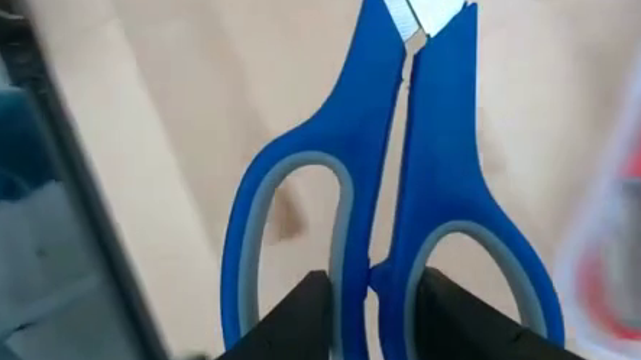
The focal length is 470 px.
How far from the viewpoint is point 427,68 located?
9.2cm

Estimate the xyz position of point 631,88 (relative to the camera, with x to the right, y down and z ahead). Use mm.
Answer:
(133, -39, 200)

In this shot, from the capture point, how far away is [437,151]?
9.2 cm

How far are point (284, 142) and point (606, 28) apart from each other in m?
0.177

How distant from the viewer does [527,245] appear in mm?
93

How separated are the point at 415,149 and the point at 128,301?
0.649 ft

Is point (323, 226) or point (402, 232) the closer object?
point (402, 232)

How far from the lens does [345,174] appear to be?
96 millimetres

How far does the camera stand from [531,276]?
9.2cm

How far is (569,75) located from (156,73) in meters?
0.191

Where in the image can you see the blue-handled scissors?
(387, 162)

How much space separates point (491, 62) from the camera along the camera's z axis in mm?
209

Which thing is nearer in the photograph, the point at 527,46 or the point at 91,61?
the point at 527,46

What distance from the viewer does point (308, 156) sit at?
0.095m

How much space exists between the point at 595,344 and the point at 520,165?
85 millimetres

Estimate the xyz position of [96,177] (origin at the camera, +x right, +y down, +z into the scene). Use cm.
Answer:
(-11.4, -0.1, 23.8)

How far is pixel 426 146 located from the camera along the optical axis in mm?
92

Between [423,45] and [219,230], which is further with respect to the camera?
[219,230]
